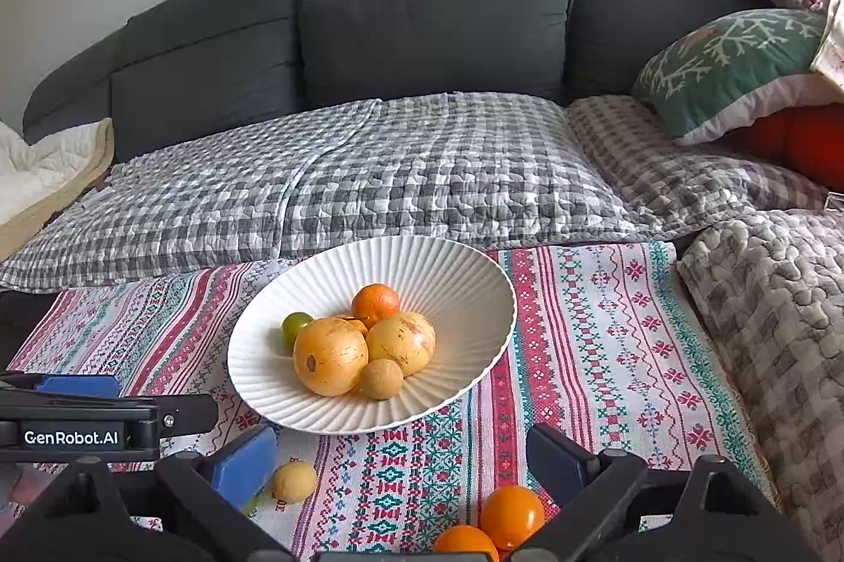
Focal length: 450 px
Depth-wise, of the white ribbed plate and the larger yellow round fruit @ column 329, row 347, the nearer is the larger yellow round fruit.
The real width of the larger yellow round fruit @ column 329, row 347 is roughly 0.047 m.
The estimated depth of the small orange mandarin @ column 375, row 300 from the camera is 0.338 m.
